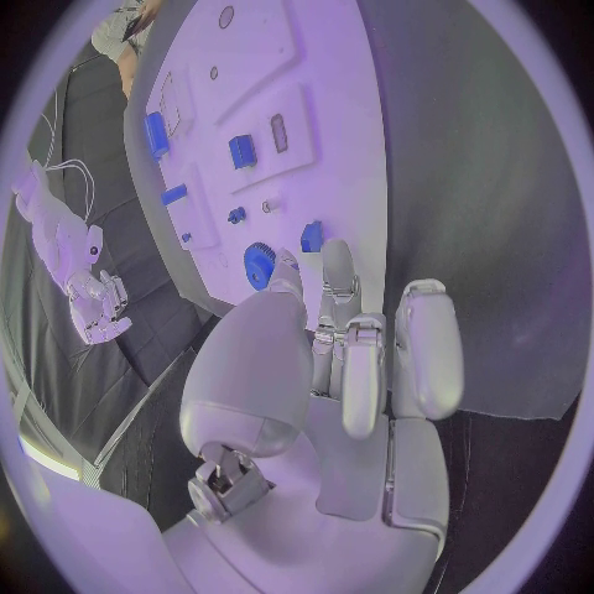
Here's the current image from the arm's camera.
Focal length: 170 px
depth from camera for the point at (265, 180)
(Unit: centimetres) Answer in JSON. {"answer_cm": 14.9}
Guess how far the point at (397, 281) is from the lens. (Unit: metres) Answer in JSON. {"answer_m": 0.140}
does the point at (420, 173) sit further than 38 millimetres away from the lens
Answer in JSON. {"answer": true}
